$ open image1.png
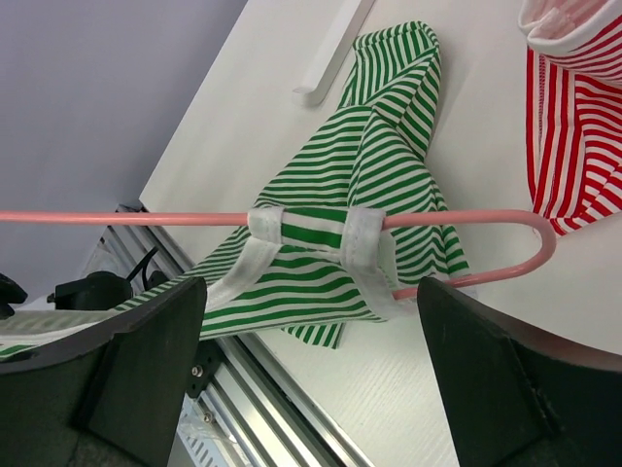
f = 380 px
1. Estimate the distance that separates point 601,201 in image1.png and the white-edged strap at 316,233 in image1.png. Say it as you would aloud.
two hundred thirty-six millimetres
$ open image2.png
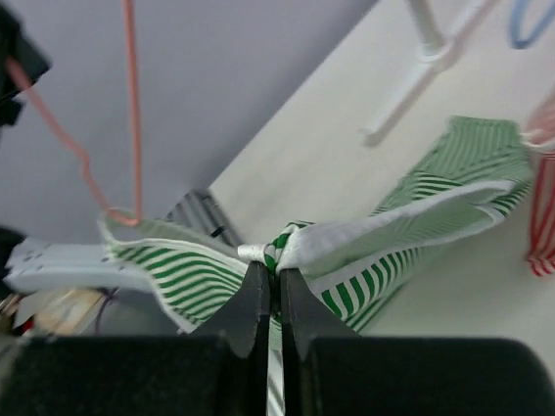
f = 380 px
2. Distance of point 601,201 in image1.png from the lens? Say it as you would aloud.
two hundred fifty-nine millimetres
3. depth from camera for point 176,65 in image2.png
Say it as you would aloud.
seven hundred twenty-three millimetres
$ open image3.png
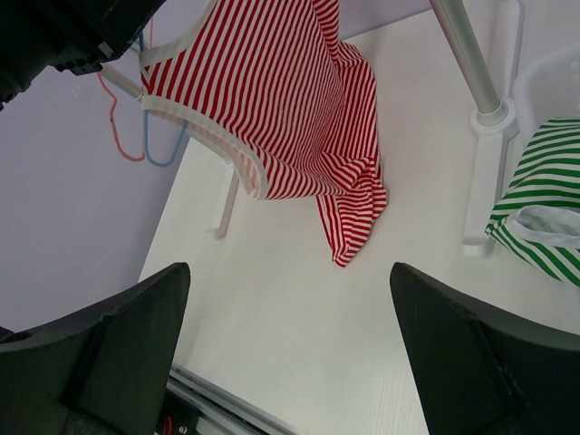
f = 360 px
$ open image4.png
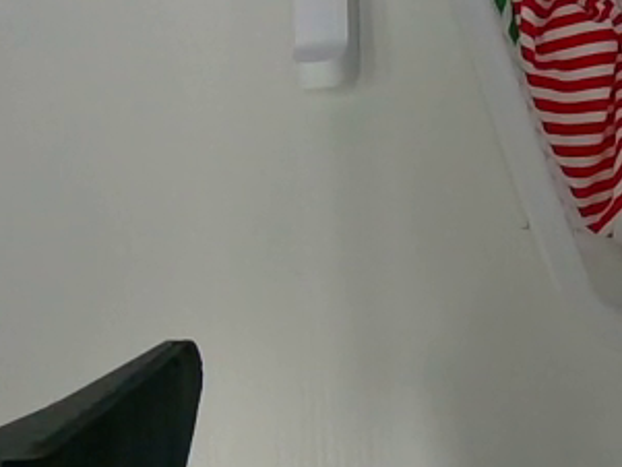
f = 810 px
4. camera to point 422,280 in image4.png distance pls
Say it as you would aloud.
four hundred fifteen millimetres
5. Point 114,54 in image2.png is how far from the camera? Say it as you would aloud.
six hundred sixty-eight millimetres
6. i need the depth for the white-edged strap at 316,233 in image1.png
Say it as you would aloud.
one hundred thirty-two millimetres
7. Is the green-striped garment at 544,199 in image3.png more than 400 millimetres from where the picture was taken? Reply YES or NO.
NO
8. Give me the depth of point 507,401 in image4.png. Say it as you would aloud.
three hundred ninety-eight millimetres
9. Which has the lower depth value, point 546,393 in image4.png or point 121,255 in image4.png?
point 546,393 in image4.png
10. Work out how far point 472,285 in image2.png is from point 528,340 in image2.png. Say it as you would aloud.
seventy-five millimetres
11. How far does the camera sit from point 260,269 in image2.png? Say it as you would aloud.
one hundred twenty-six millimetres
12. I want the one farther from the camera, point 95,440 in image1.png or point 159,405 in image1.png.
point 159,405 in image1.png
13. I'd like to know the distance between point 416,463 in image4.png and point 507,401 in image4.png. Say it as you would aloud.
fifty-six millimetres
